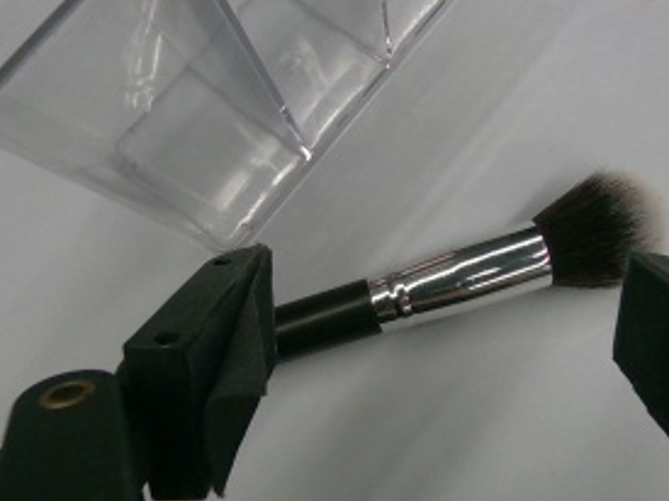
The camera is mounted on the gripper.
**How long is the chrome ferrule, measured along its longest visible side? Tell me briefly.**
Looks like 2 inches.

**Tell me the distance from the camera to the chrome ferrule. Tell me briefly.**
The depth is 6 inches.

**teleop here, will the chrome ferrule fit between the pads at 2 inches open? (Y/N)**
Y.

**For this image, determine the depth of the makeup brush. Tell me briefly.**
6 inches, roughly.

